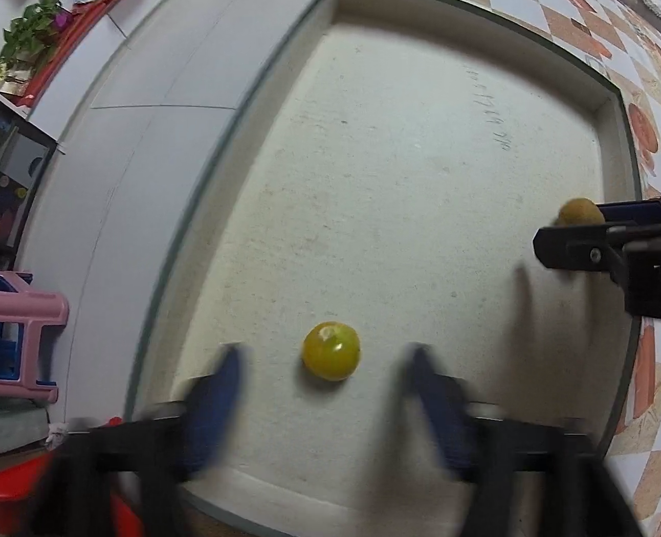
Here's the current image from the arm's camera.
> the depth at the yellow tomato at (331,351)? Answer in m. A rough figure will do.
approx. 0.11 meters
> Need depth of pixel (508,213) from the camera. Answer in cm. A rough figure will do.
approx. 14 centimeters
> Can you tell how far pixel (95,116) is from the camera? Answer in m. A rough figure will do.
approx. 0.88 meters
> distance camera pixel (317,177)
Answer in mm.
approx. 144 millimeters
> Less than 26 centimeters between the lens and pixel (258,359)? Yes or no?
yes
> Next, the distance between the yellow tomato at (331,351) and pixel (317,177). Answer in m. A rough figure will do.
approx. 0.08 meters
